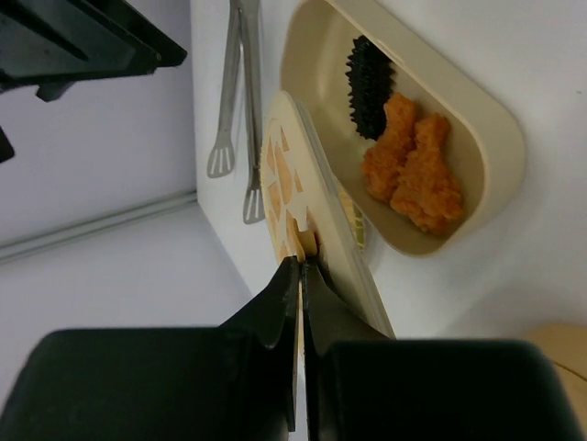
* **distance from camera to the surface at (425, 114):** 0.231 m
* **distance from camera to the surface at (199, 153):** 0.672 m
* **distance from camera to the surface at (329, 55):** 0.291 m
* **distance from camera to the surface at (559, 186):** 0.182 m
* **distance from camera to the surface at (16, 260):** 0.657 m
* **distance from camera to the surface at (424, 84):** 0.181 m
